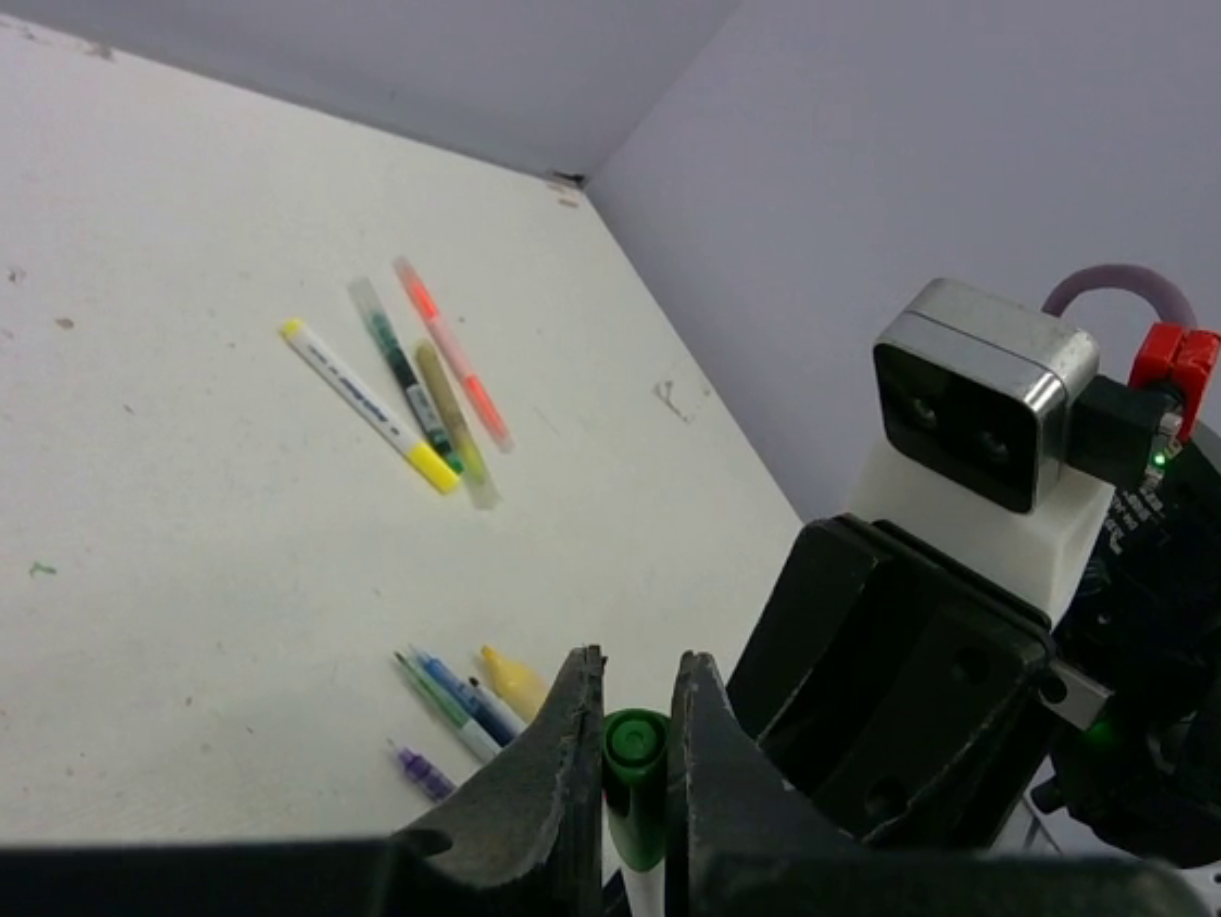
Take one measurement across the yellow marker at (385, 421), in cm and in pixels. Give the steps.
True size ≈ 12.2 cm
Edges: (286, 324), (452, 487)
Size in pixels = √((452 − 286)² + (487 − 324)²) = 233 px
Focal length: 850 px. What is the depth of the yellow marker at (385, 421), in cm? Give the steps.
Depth = focal length × true size ÷ size in pixels = 850 × 12.2 ÷ 233 = 44.5 cm
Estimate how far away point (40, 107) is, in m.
0.420
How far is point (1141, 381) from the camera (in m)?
0.178
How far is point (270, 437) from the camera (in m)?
0.407
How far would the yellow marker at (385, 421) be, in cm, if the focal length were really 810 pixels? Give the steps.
Depth = focal length × true size ÷ size in pixels = 810 × 12.2 ÷ 233 = 42.4 cm
